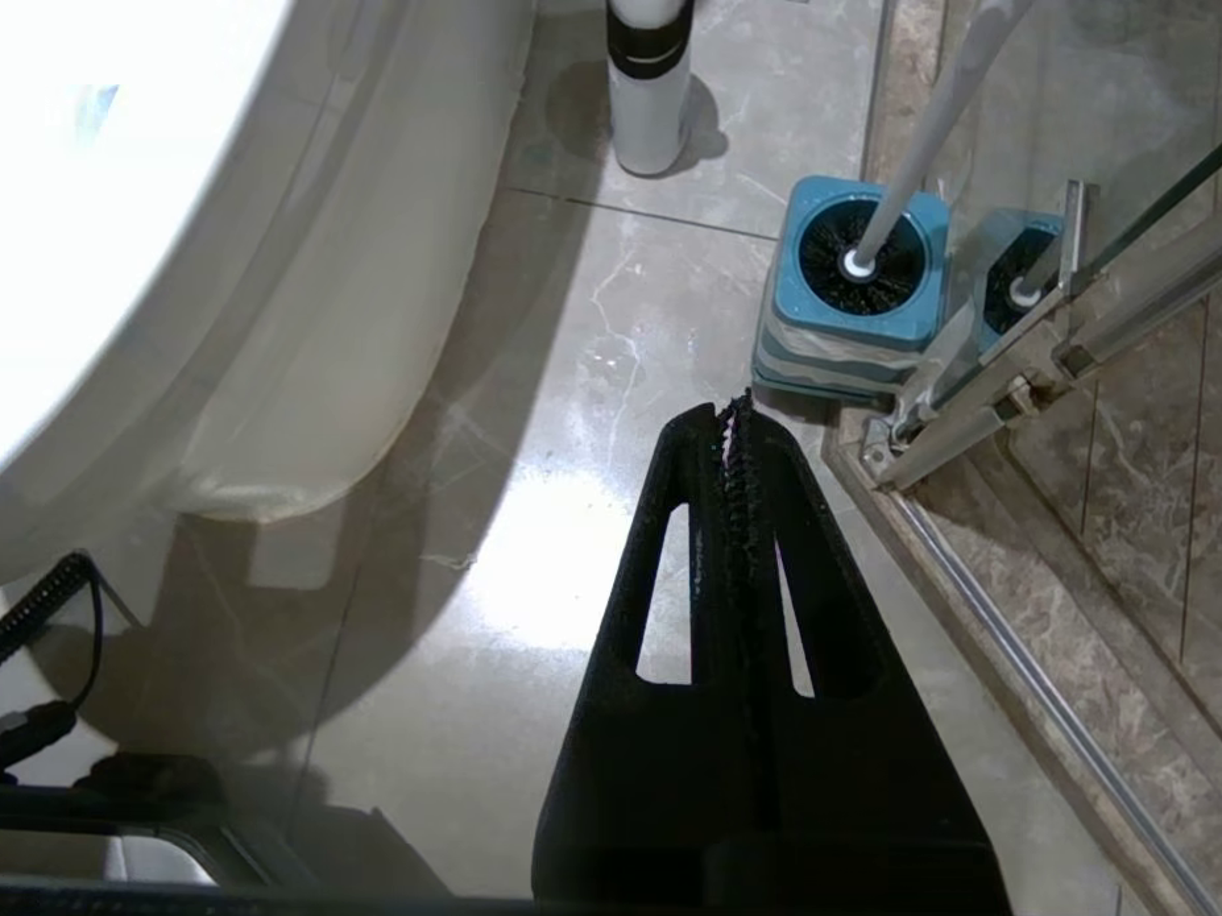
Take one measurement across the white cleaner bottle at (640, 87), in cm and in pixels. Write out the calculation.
Real size ≈ 5.6 cm
Opposite edges: (609, 87), (688, 87)
Apparent size = 688 − 609 = 79 px
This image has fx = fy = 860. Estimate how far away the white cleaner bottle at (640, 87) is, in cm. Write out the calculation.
Distance = focal length × real size / apparent size = 860 × 5.6 / 79 = 61.0 cm
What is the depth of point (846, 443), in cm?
60.6
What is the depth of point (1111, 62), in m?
0.333
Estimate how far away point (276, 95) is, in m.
0.297
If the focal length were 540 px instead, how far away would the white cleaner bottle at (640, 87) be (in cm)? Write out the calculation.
Distance = focal length × real size / apparent size = 540 × 5.6 / 79 = 38.3 cm
